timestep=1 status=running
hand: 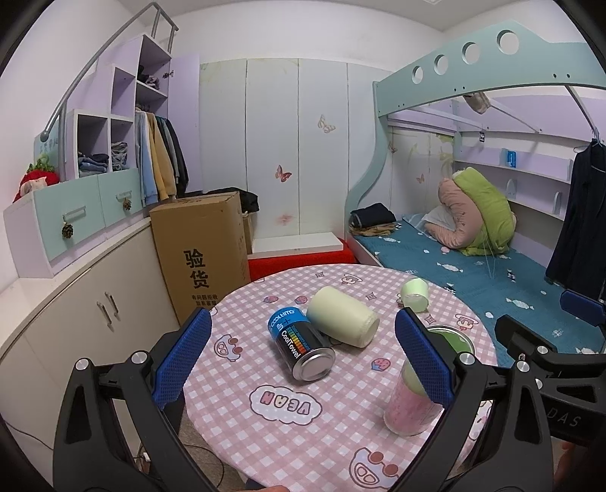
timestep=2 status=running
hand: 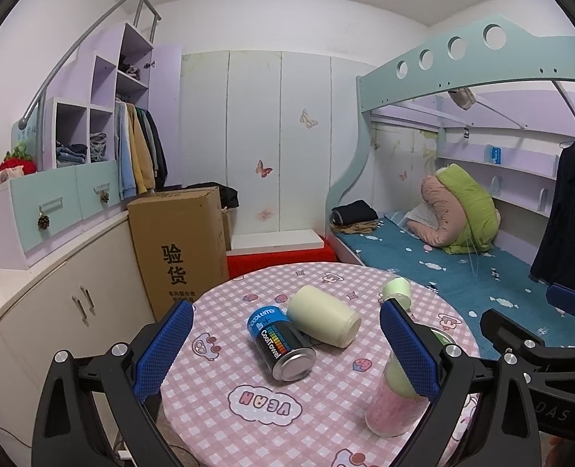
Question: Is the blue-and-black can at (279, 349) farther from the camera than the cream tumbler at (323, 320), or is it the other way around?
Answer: the cream tumbler

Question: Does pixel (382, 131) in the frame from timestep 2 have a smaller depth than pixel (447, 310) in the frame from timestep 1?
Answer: no

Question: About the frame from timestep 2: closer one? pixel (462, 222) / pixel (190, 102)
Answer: pixel (462, 222)

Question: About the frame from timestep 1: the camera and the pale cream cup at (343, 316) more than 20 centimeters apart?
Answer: yes

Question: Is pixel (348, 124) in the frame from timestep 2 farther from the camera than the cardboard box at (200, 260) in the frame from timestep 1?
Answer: yes

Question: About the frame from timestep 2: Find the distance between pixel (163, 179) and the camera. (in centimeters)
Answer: around 144.4 centimeters

